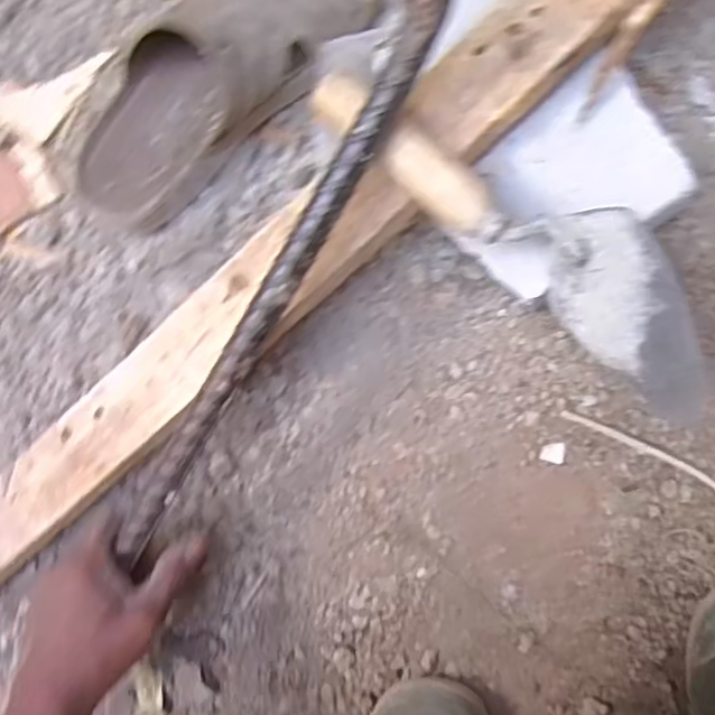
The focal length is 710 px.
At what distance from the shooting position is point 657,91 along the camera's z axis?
495 mm

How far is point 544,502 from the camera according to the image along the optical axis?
50.3cm

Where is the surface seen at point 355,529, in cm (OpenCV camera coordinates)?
(-0.1, 12.9, 53.2)

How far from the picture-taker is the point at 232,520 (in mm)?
552

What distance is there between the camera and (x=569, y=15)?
0.407m

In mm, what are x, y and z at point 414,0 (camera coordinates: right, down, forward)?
(29, -183, 365)

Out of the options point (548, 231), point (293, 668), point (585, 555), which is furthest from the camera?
point (293, 668)

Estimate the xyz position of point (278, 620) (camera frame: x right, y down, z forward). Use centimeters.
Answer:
(-6.0, 20.1, 54.3)

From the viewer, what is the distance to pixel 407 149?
399mm

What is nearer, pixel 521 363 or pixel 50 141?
pixel 521 363

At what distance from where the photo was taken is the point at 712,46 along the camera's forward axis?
492 mm

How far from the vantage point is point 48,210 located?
1.884 ft

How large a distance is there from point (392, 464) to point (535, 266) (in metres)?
0.182

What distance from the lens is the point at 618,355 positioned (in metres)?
0.409

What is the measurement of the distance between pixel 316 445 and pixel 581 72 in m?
0.314

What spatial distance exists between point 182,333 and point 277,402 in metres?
0.104

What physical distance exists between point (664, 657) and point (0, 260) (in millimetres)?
585

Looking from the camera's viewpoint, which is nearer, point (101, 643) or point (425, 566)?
point (101, 643)

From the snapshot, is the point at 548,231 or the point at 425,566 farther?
the point at 425,566

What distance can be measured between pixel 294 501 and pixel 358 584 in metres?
0.078

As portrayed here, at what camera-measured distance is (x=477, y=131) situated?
42.5 centimetres

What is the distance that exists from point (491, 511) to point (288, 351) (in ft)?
0.636

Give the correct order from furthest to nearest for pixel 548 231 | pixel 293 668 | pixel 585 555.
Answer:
pixel 293 668 > pixel 585 555 > pixel 548 231
